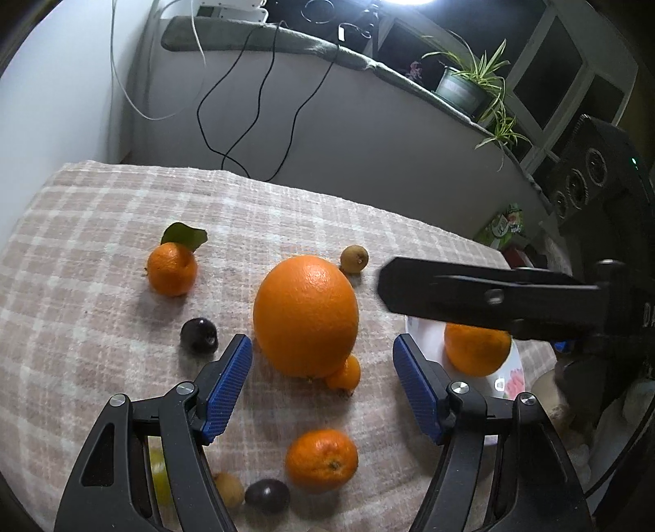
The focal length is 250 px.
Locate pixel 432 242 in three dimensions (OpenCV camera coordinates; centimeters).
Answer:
(16.4, -4.6, 35.1)

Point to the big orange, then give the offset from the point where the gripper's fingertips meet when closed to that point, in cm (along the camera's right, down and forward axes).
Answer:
(306,314), offset (-0.8, -1.4, -0.5)

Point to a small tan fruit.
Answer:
[229, 486]

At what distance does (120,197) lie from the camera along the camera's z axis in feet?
0.60

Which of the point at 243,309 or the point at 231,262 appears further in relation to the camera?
the point at 231,262

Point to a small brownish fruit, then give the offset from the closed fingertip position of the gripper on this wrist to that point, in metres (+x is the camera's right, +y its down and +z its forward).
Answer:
(354, 258), offset (0.029, -0.048, 0.097)

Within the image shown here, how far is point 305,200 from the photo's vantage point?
0.29 m

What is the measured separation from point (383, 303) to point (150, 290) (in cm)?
16.2

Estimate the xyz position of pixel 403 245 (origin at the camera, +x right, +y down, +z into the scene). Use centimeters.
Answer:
(10.3, -3.4, 31.0)

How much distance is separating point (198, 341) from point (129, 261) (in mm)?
94

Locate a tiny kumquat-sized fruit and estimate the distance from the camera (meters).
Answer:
[346,374], 0.153 meters

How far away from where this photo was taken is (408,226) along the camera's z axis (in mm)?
350

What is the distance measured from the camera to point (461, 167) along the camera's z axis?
0.61 m

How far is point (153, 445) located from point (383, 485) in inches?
5.84

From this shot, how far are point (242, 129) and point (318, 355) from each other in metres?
0.49

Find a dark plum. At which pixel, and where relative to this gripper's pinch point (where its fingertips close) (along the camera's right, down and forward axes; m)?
(199, 336), offset (-0.074, 0.003, 0.004)

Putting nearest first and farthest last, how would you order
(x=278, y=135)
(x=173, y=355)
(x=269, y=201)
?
1. (x=173, y=355)
2. (x=269, y=201)
3. (x=278, y=135)

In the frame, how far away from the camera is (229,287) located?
0.18m

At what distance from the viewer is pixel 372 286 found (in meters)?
0.24

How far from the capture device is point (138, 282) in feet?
0.49

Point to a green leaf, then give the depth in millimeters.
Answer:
(186, 236), 155 millimeters

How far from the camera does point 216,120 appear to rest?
1.335ft

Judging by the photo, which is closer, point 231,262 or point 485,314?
point 485,314
